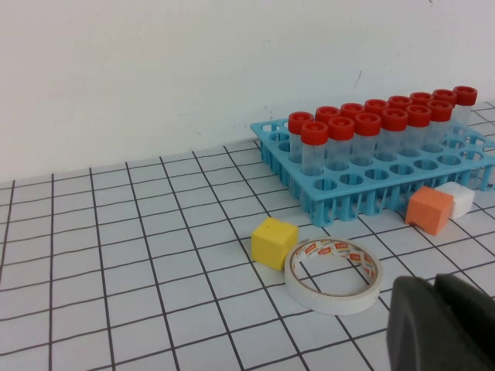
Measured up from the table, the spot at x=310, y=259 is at 0 in.
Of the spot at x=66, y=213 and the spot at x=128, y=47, the spot at x=66, y=213 is lower.
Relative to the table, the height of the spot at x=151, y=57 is 6 in.
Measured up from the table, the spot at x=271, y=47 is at 6 in.
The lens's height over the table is 13 in.
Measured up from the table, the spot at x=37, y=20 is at 8 in.
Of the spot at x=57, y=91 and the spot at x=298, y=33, the spot at x=57, y=91 is lower.
